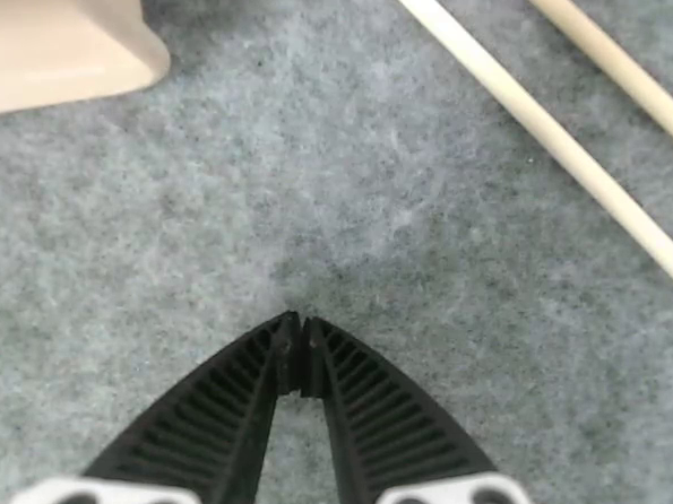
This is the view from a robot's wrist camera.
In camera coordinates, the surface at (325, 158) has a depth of 14 cm.
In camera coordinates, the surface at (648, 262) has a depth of 14 cm.
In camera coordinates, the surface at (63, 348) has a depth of 15 cm.
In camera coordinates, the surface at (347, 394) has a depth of 10 cm.
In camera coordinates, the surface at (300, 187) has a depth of 14 cm.
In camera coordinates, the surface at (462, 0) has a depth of 14 cm.
